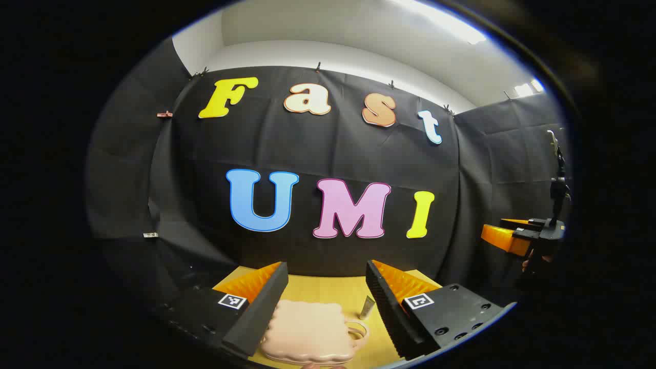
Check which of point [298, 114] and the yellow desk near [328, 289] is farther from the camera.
point [298, 114]
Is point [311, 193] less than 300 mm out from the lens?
no
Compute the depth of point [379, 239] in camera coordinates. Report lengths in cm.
79.2 cm
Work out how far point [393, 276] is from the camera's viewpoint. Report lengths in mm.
100 mm
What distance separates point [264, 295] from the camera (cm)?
7.7 cm
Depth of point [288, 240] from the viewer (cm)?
76.3 cm
